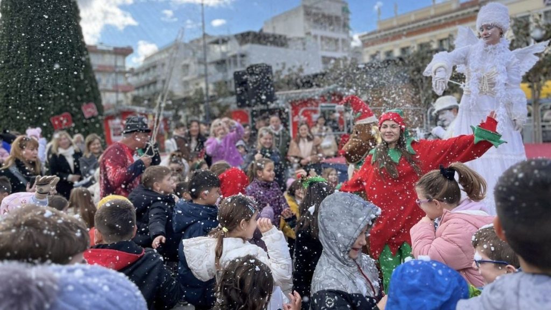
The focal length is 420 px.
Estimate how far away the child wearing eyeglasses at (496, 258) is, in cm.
191.0
